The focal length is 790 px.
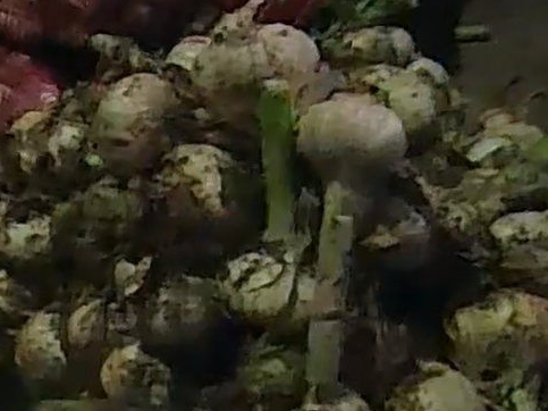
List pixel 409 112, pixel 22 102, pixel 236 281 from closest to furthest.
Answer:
1. pixel 236 281
2. pixel 409 112
3. pixel 22 102

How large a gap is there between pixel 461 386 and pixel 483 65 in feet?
2.414

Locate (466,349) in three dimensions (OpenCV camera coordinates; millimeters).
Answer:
(94, 70, 433)

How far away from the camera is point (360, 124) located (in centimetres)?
36.4

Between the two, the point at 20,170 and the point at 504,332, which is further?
the point at 20,170

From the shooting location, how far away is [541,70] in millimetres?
1069

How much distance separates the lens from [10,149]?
0.560 metres

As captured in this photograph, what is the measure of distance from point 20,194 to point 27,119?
0.181ft

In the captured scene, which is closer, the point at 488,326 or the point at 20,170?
the point at 488,326

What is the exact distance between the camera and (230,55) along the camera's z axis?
0.382 meters

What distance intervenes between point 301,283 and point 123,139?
11.3cm

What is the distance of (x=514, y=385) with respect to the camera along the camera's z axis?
1.389ft

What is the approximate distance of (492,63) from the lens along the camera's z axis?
3.502ft

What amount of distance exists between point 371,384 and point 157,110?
0.565 ft

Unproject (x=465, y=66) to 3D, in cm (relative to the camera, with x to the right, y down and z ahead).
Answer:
(24.1, -18.1, 106.7)

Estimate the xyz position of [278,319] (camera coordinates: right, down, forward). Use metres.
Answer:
(0.001, 0.054, 0.394)

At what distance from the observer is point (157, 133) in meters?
0.411

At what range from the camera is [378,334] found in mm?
412

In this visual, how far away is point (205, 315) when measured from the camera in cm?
40.5

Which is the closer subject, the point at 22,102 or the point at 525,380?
the point at 525,380

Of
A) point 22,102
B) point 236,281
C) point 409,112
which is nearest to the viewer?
point 236,281

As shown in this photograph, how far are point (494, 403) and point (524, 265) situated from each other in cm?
8.0

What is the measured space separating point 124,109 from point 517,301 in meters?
0.219
